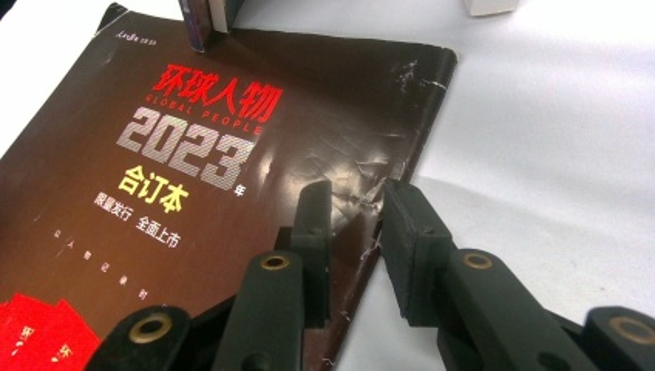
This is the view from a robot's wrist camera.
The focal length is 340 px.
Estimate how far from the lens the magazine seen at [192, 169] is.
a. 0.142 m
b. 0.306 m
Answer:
a. 0.142 m
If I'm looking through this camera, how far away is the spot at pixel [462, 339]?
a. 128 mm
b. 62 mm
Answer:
b. 62 mm
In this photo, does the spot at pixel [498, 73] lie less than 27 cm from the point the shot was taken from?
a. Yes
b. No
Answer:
a. Yes
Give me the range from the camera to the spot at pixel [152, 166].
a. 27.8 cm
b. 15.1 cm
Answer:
b. 15.1 cm
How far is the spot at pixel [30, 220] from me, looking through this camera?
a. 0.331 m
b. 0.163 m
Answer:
b. 0.163 m
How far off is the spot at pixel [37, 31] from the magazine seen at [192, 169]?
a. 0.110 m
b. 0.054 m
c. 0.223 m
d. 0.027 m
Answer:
c. 0.223 m
